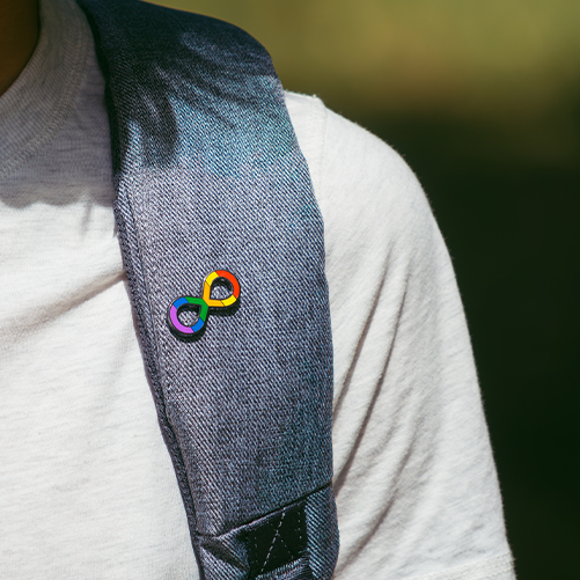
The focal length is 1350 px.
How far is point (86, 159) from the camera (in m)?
0.486
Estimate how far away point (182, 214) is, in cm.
46.5
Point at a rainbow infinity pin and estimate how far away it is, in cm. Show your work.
Location: (204, 305)
Edge pixels: (171, 330), (237, 280)
Apparent size = sqrt((237 - 171)^2 + (330 - 280)^2) = 83 px
Actual size ≈ 2.8 cm
Distance from the camera = focal length * actual size / apparent size = 1350 * 2.8 / 83 = 45.5 cm
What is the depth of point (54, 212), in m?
0.474
